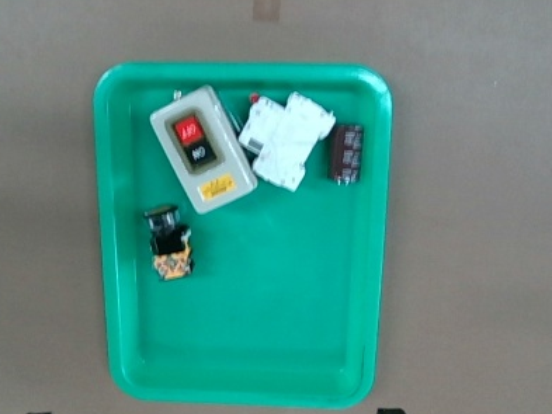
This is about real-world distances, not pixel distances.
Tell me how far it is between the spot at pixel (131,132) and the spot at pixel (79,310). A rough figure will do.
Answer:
20 cm
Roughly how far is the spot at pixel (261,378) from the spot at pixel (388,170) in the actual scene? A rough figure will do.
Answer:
25 cm
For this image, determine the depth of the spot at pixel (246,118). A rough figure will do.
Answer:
50 cm
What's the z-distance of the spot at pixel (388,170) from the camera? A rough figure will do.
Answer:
50 cm
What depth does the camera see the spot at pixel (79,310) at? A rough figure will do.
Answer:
55 cm
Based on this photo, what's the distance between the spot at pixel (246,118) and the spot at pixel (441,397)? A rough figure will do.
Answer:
35 cm
